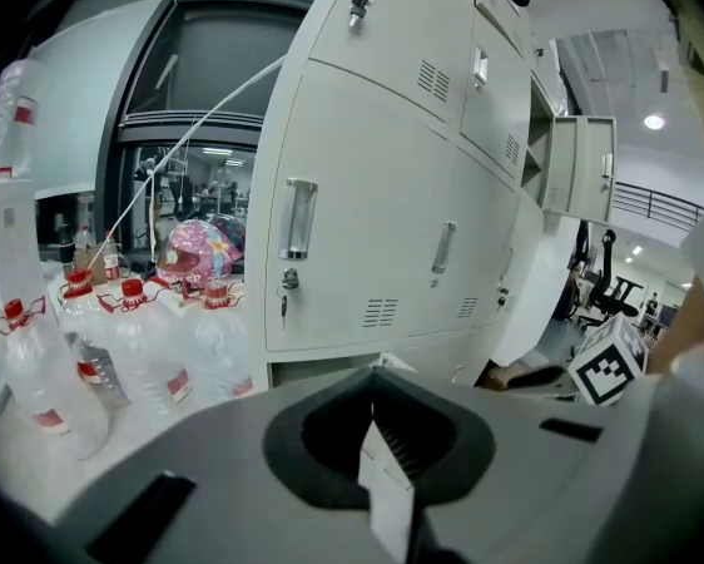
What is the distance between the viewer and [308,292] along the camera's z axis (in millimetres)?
291

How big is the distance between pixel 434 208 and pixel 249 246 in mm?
309

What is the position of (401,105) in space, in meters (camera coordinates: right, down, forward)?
(0.072, -0.278, 0.224)

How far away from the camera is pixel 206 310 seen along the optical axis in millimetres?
445

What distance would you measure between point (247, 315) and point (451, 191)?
1.370ft

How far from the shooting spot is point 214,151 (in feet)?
2.391

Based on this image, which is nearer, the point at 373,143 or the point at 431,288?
the point at 373,143

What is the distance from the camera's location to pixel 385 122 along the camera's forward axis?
22.9 cm

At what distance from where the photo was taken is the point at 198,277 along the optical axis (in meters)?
0.624

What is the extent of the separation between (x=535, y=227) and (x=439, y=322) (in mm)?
523

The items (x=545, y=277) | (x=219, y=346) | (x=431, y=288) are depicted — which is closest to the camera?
(x=431, y=288)

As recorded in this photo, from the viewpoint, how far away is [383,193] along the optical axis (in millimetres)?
272

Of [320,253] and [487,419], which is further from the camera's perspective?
[320,253]

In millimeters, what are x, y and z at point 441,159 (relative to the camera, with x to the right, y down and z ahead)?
(158, -221, 281)

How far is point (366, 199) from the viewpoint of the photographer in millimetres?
267

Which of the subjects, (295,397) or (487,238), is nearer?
(295,397)

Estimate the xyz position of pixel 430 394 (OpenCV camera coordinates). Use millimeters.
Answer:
(34, 50, 73)

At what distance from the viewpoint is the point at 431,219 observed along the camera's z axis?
1.052 feet

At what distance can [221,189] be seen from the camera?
0.834 m

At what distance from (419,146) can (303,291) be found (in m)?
0.303

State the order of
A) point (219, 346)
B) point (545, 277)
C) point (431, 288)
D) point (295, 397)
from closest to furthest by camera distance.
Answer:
point (295, 397) < point (431, 288) < point (219, 346) < point (545, 277)

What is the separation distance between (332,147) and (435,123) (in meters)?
0.197

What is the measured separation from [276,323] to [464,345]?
1.856 ft
